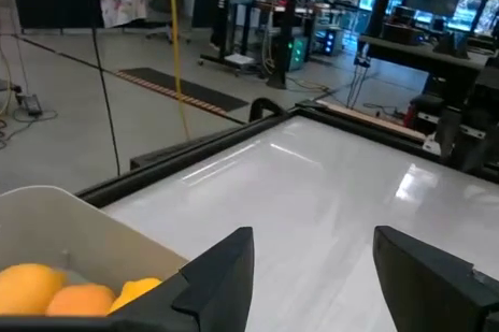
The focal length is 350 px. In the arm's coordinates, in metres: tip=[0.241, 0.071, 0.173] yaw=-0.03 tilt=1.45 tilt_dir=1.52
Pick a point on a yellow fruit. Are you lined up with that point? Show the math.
Yellow fruit: pixel (17, 291)
Where the gripper would land, going straight down: below the picture
Error right in the picture ≈ -0.166 m
Error up in the picture ≈ 0.084 m
Picture right, in the arm's axes = (cos(yaw), sin(yaw)) = (cos(-0.03), sin(-0.03)) = (1.000, -0.030)
Picture up, in the arm's axes = (-sin(yaw), cos(yaw)) = (0.030, 1.000)
Move = error right × picture right + error up × picture up = -0.166 × (1.000, -0.030) + 0.084 × (0.030, 1.000) = (-0.163, 0.089) m
Goal = tip + move = (0.241, 0.071) + (-0.163, 0.089) = (0.078, 0.160) m
Distance to move = √((-0.163)² + 0.089²) = 0.186 m
Lined up (within 0.02 m)? 0.186 ≥ 0.02, so no
